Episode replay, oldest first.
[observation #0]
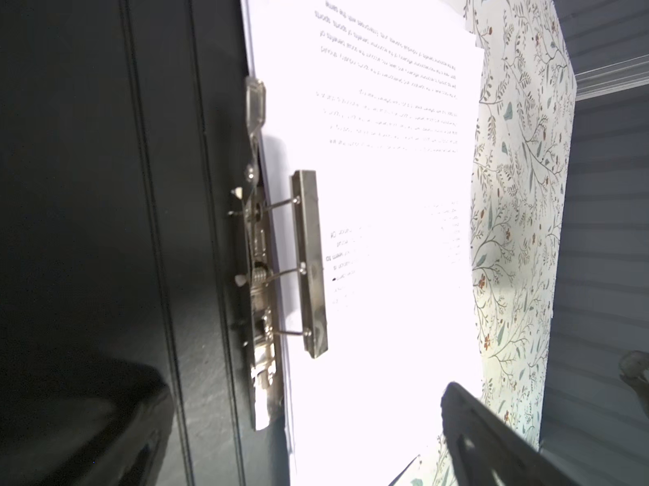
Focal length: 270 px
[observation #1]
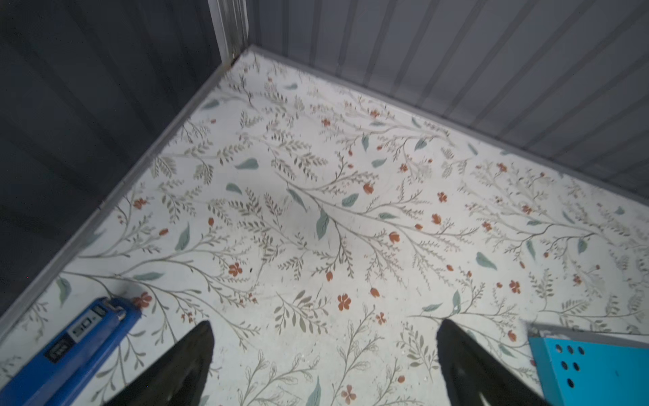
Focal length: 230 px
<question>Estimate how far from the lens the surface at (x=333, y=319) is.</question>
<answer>0.251 meters.</answer>
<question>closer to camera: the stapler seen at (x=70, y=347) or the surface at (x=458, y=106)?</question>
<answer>The stapler seen at (x=70, y=347).</answer>
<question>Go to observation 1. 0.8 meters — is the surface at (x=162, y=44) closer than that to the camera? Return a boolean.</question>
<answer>True</answer>
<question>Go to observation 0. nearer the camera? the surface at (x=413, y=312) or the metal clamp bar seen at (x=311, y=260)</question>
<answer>The metal clamp bar seen at (x=311, y=260).</answer>
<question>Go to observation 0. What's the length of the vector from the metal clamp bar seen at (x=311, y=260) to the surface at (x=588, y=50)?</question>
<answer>0.774 meters.</answer>
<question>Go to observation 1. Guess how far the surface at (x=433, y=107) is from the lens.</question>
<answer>0.450 meters.</answer>
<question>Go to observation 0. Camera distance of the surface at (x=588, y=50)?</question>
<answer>0.563 meters.</answer>
